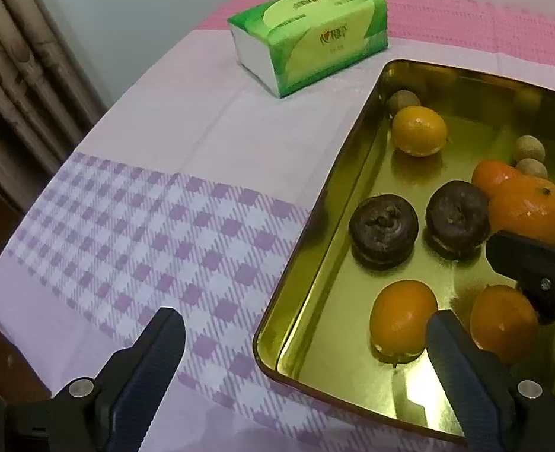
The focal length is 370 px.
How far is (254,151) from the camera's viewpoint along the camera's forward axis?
11.38 inches

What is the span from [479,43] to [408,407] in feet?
1.204

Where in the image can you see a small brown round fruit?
[405,101]

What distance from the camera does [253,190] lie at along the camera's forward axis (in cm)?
26.6

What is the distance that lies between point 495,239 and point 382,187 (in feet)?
0.385

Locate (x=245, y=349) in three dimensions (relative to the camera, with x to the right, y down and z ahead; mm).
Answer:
(-19, 71, 203)

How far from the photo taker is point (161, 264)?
24.9 centimetres

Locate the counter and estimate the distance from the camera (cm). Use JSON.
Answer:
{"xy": [160, 222], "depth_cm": 27.1}

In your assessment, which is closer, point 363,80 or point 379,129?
point 379,129

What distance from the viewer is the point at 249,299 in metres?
0.219

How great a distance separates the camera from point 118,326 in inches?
9.03

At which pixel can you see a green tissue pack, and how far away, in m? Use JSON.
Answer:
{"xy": [312, 36], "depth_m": 0.289}

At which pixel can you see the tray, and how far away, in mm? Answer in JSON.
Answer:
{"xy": [338, 192], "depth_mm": 213}

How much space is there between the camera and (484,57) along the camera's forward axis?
30.3 cm

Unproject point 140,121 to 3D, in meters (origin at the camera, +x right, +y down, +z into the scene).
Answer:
(-0.147, -0.110, 0.360)

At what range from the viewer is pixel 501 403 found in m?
0.062

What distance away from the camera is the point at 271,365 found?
173 mm

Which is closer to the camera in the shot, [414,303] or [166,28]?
[414,303]

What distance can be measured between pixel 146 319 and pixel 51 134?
0.992 metres

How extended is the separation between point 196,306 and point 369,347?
10.9 cm

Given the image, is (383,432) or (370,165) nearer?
(383,432)
